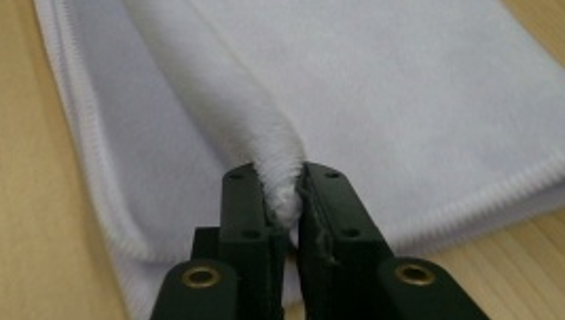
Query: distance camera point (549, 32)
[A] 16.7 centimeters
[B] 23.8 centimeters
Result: [B]
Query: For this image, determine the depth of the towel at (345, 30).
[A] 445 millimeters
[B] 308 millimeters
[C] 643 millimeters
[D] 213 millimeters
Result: [D]
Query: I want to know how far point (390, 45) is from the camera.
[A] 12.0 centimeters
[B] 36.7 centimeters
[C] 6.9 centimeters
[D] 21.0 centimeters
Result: [D]
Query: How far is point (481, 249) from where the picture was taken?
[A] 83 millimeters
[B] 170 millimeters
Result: [B]
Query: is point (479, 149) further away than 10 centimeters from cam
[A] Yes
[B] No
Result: [A]
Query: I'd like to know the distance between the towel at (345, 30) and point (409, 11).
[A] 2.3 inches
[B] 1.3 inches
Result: [B]
